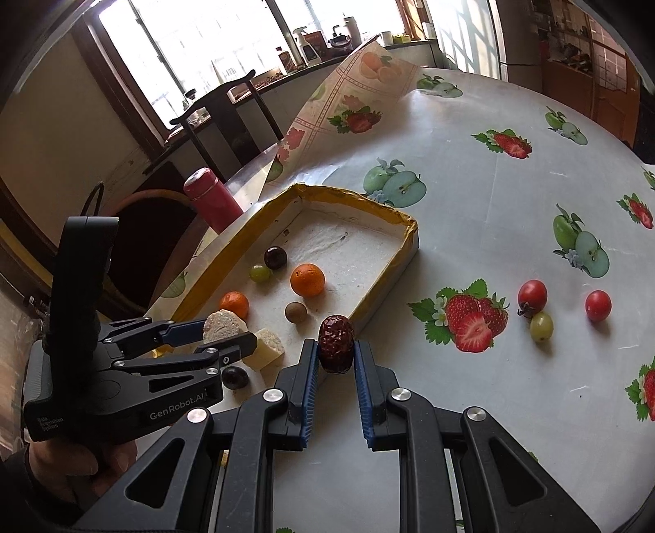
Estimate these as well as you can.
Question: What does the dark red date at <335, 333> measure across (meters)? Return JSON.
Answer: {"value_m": 0.017}

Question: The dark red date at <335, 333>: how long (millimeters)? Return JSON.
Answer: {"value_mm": 29}

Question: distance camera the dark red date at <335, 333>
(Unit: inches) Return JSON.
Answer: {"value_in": 4.8}

